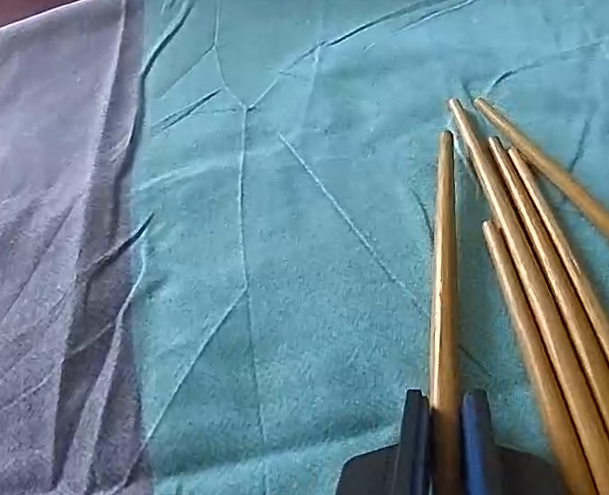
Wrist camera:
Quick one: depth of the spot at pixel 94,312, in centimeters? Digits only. 15.2
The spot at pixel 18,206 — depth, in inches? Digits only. 7.2
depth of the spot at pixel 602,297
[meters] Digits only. 0.139
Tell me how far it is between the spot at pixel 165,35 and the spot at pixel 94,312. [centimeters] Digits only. 13.4
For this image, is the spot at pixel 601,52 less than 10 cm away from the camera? no
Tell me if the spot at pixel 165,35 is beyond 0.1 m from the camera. yes
